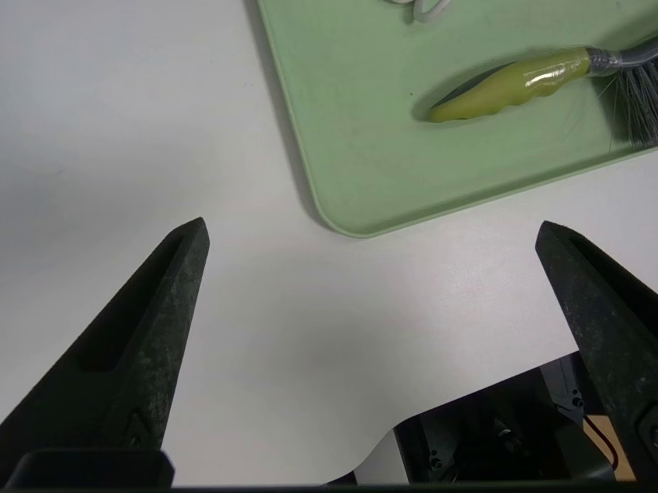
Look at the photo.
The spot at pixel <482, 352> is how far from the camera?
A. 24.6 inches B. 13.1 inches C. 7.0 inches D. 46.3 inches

B

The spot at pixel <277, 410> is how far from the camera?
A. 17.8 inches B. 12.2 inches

B

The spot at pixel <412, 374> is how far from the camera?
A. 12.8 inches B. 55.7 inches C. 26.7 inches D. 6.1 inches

A

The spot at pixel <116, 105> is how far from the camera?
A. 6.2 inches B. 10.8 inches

B

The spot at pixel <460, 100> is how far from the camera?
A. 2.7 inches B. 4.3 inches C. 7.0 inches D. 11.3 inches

D

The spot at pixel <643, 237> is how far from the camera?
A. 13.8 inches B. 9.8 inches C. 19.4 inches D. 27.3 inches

A

